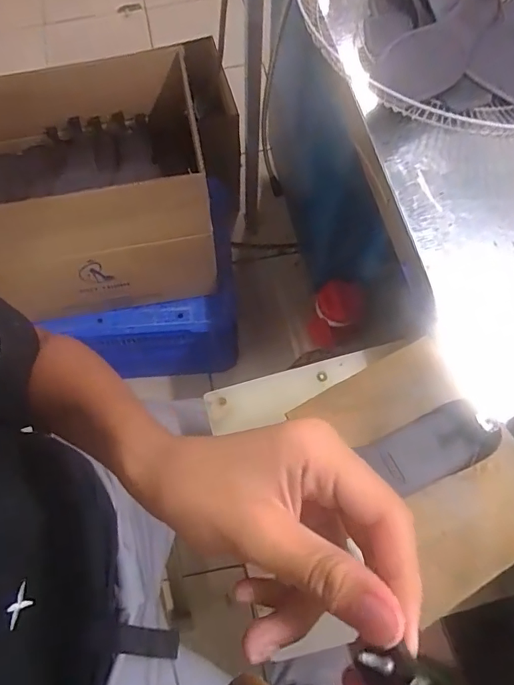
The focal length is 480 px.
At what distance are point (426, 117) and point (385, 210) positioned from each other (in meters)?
0.433

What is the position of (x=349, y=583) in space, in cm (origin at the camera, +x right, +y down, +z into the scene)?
(3.2, 8.6, 17.8)

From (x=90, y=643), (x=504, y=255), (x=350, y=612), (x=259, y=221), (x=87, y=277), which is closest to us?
(x=350, y=612)

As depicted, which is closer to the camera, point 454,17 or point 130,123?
point 454,17

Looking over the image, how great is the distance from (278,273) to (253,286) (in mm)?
85

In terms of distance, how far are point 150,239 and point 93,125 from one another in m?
0.302

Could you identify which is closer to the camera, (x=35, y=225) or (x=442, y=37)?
(x=442, y=37)

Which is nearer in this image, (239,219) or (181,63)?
(181,63)

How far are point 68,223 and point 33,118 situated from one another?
30.1 centimetres

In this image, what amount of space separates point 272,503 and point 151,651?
0.384 m

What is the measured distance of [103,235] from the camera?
0.782 m

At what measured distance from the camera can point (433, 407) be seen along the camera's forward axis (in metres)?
0.412

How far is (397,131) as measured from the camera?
0.565 m

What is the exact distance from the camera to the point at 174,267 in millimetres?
902

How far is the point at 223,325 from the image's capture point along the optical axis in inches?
40.54

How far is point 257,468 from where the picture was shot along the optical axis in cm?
20.5

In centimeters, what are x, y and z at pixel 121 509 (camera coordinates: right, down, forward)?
(-14.9, 18.2, 51.7)

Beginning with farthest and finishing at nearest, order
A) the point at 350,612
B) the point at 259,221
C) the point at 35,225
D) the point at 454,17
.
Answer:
the point at 259,221 → the point at 35,225 → the point at 454,17 → the point at 350,612

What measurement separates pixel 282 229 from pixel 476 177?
87.8cm

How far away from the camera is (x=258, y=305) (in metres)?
1.486

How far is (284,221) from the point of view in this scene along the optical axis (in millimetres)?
1383

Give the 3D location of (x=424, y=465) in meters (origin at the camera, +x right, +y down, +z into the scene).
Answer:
(0.131, 0.097, 0.398)

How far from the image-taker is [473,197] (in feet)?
1.766
